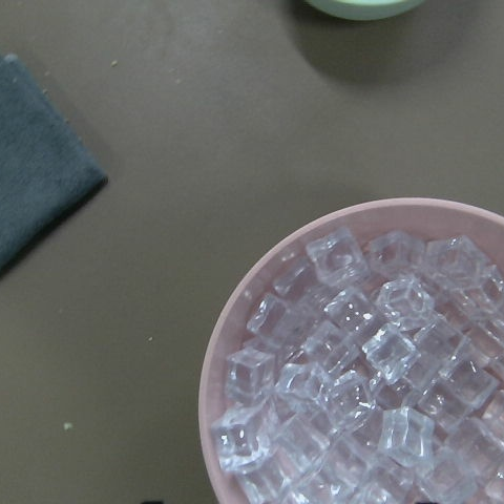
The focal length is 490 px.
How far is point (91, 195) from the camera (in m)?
0.348
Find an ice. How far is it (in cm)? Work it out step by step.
Pixel: (406, 435)
Edges: (404, 465), (408, 407)
Span in the image = sqrt((408 - 404)**2 + (465 - 407)**2) = 58 px
Actual span ~ 3.0 cm
Depth = focal length * actual span / span in the image = 490 * 3.0 / 58 = 25.3 cm
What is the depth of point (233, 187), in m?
0.339
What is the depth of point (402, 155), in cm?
32.9
